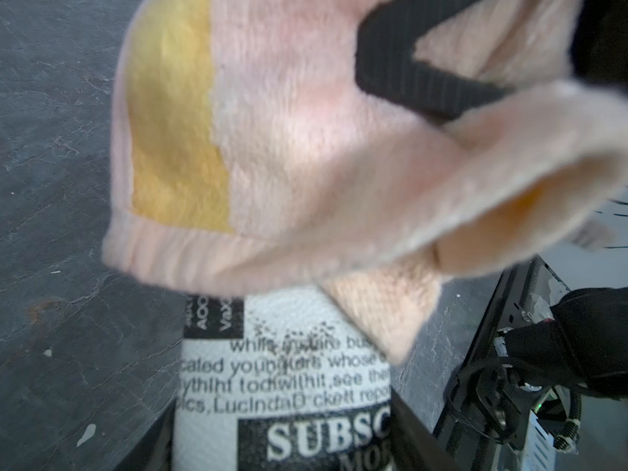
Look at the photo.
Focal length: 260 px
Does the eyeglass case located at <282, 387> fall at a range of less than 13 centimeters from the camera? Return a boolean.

true

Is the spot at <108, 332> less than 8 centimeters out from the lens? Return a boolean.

false

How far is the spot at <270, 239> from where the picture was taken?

6.8 centimeters

